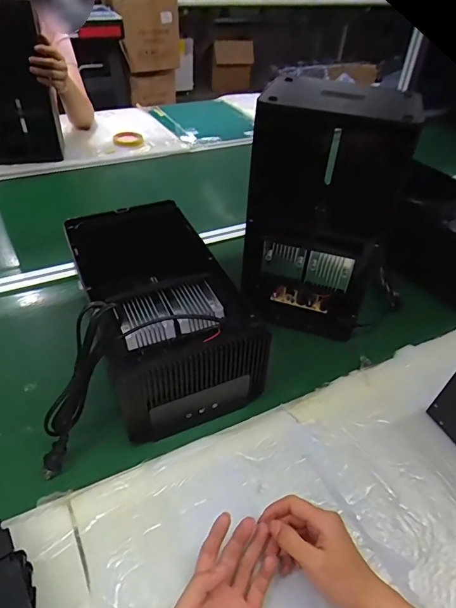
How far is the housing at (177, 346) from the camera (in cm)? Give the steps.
Edge pixels: (143, 204), (209, 420)
Real size ≈ 33.4 cm
Apparent size = √((209 - 143)² + (420 - 204)²) = 226 px
Focal length ≈ 420 px
Distance = focal length · real size / apparent size = 420 · 33.4 / 226 = 62.1 cm
